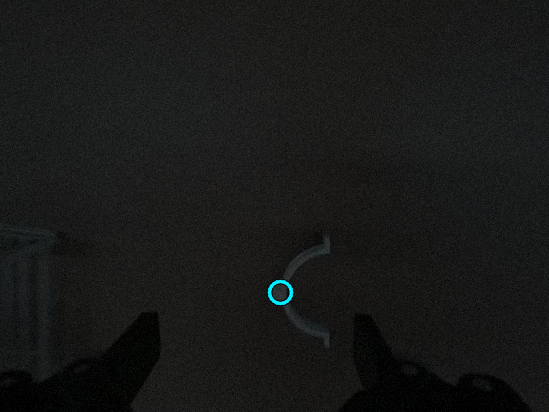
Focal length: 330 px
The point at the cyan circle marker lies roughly 27.4 centimeters from the fingertips.
